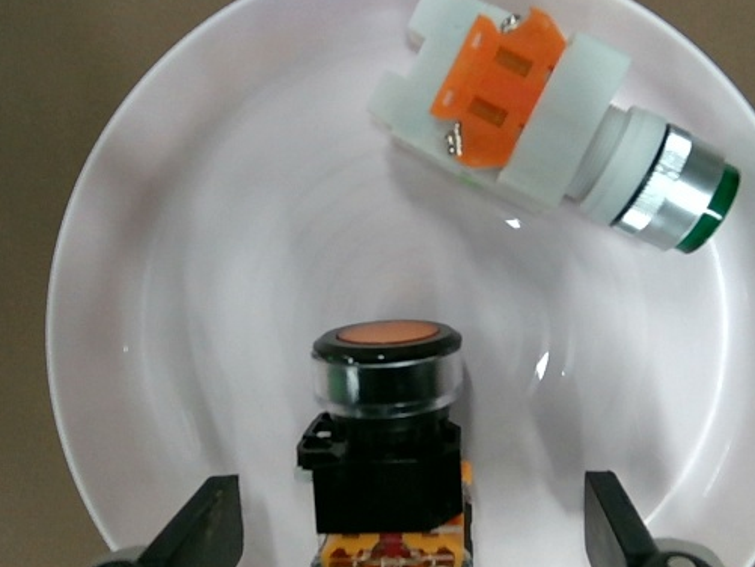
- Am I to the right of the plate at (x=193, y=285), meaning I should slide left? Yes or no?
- Yes.
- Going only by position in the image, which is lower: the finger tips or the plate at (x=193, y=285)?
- The finger tips.
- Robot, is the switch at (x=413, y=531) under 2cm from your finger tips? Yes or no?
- No.
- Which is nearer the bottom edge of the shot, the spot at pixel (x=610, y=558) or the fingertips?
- The spot at pixel (x=610, y=558).
